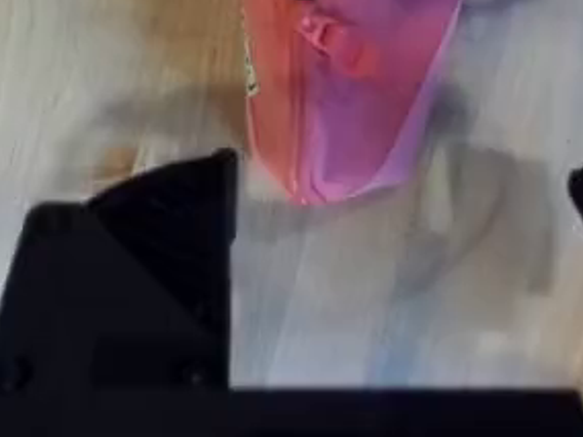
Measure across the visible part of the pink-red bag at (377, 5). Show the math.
True size ≈ 9.8 cm
Edge pixels: (243, 5), (460, 5)
Apparent size = 460 - 243 = 217 px
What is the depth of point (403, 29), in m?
0.310
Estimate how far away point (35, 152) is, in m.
0.376
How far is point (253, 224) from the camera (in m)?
0.368
